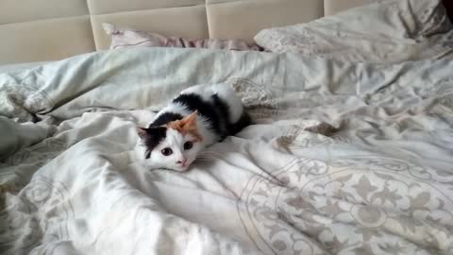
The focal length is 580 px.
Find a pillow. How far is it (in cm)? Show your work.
Pixel: (168, 42)
Edges: (106, 32), (260, 49)
Size in the image = sqrt((260 - 106)^2 + (49 - 32)^2) = 155 px
Real size ≈ 49.7 cm
Distance from the camera = focal length * real size / size in the image = 580 * 49.7 / 155 = 186.0 cm
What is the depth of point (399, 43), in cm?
180.6
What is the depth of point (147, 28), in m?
1.946
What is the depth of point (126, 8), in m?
1.936
